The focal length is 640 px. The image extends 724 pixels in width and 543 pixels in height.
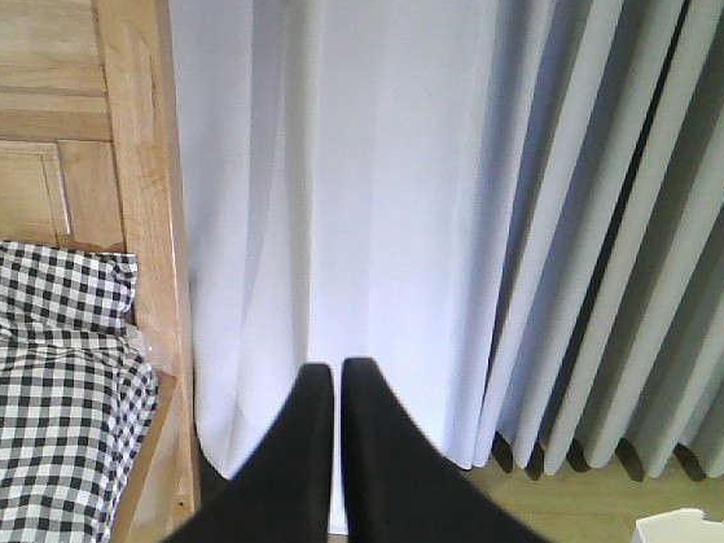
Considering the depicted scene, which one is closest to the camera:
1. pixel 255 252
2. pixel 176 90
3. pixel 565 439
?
pixel 176 90

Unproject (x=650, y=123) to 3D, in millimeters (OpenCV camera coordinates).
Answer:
(415, -213, 951)

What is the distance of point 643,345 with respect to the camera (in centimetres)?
116.3

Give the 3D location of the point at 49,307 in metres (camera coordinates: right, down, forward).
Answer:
(-0.369, 0.043, 0.758)

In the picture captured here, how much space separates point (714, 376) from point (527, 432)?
359 millimetres

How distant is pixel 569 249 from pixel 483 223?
0.17m

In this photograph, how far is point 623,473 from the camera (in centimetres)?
135.9

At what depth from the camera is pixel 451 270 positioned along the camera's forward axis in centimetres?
92.5

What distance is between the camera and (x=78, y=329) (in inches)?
30.18

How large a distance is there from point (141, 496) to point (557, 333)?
724mm

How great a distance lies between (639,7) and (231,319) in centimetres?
71.0

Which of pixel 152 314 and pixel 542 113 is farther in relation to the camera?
pixel 542 113

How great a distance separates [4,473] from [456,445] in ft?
2.78

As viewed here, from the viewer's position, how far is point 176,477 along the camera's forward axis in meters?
0.95

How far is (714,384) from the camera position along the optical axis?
1270mm

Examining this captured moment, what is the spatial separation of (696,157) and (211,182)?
72.2 cm

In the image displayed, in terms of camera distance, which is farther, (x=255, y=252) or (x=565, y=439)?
(x=565, y=439)

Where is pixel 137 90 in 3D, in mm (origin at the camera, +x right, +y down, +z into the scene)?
(-243, -197, 690)

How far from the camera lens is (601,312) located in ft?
3.60

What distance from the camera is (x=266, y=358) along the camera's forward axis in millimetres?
957

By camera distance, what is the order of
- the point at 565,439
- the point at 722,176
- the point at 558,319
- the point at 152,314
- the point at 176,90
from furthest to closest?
the point at 565,439 → the point at 558,319 → the point at 722,176 → the point at 152,314 → the point at 176,90

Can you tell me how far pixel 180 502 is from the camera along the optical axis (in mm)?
1027

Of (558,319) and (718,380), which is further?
(718,380)
